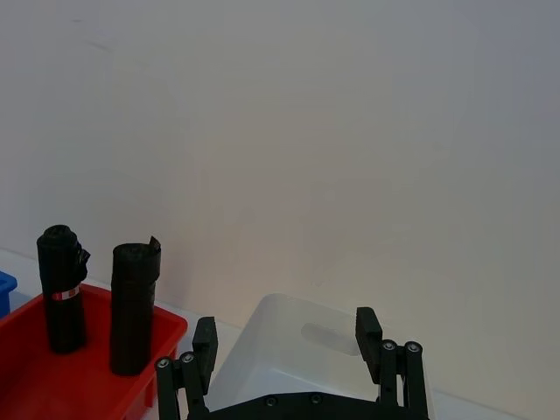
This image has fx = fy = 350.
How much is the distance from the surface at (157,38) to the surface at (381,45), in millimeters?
About 254 millimeters

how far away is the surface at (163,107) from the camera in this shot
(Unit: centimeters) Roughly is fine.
About 43 centimeters

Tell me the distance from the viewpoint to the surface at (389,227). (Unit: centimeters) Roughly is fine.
About 41 centimeters

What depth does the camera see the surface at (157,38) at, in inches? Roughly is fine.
About 16 inches

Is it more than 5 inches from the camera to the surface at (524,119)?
Yep

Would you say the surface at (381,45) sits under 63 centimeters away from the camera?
Yep

